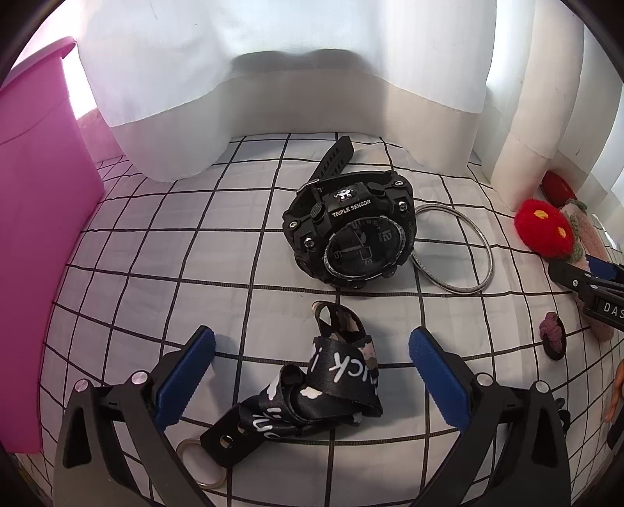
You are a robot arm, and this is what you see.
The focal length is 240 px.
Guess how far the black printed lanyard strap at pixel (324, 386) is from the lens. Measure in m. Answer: 0.076m
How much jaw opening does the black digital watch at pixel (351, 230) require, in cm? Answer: 6.8cm
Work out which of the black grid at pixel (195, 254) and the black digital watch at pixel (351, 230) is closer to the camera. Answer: The black digital watch
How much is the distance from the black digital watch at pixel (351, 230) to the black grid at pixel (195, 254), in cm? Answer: 10.1cm
